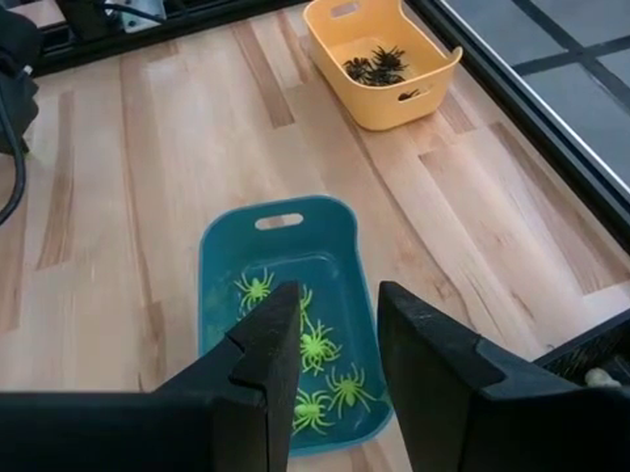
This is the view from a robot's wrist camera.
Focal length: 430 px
What's the planar correction from the current tool axis to the yellow-orange bin located at [352, 25] in m? No need to be exact.
Go 0.04m right and 0.10m up.
Distance between end-effector fingertips and the lime green spider located at [345, 387] in m? No need to be exact.
Roughly 0.18m.
please estimate depth for the teal bin located at [305, 251]
In m, please. No need to be exact.
0.32m.
How far in front of the tool tip does the yellow-orange bin located at [352, 25] sit along the approach axis, ignoring sideways offset in m? No need to be exact.
Close to 0.40m.
